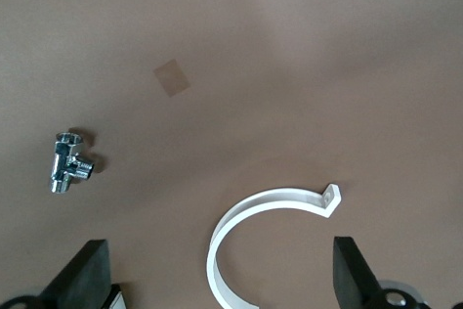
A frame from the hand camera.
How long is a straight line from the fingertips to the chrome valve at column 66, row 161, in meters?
About 0.252 m straight-line.
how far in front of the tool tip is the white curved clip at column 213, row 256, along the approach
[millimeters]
211 mm from the fingertips.
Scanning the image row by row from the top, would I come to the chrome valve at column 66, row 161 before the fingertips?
Yes.
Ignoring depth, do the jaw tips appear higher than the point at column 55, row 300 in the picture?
Yes.
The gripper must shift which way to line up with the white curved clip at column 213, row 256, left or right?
That's left.
